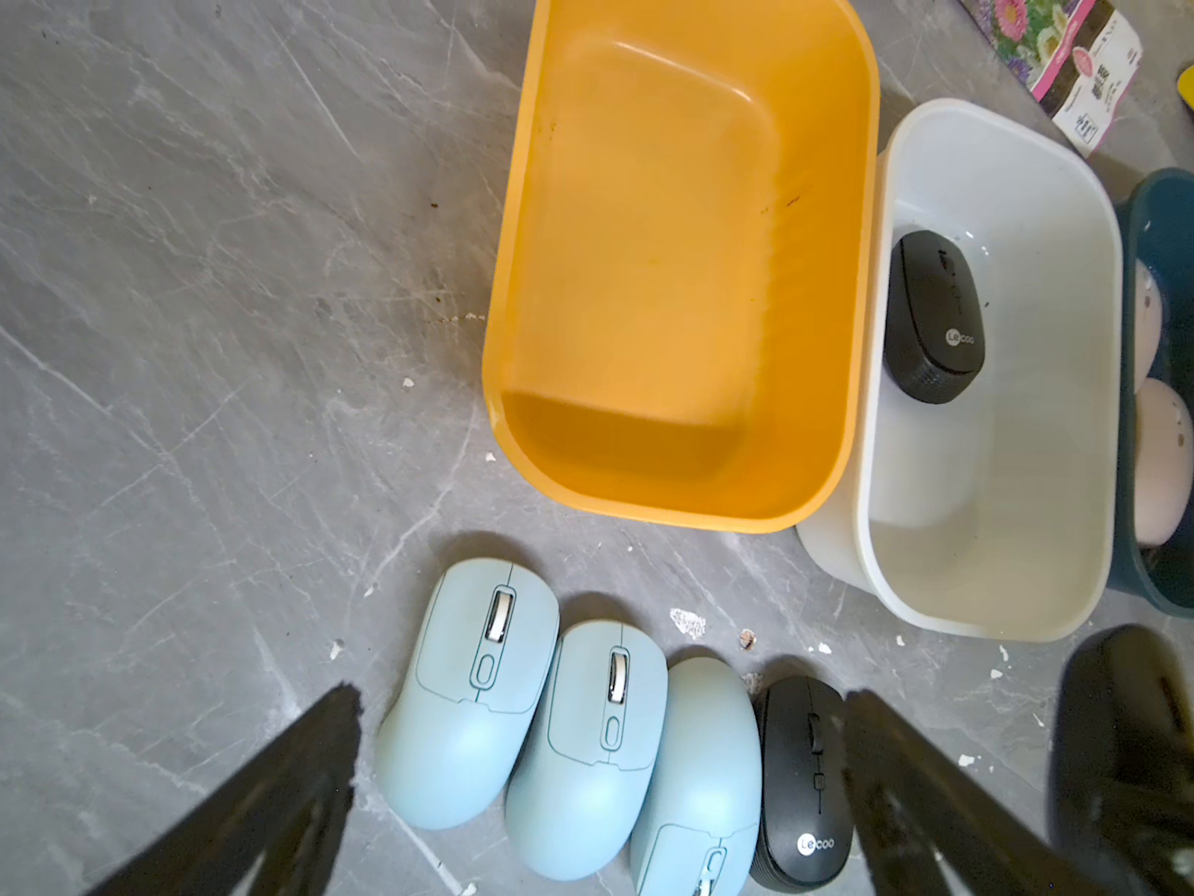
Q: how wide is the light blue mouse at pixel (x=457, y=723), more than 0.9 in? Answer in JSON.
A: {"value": true}
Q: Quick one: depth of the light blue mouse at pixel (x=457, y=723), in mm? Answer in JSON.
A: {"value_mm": 196}
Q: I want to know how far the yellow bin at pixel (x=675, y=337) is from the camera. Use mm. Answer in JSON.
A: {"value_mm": 269}
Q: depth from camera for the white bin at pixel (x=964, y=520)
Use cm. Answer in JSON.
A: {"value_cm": 31.3}
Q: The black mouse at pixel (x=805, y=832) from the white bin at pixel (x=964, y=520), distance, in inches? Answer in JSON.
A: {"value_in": 7.8}
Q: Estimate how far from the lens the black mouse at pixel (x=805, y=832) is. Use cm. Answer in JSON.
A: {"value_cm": 23.6}
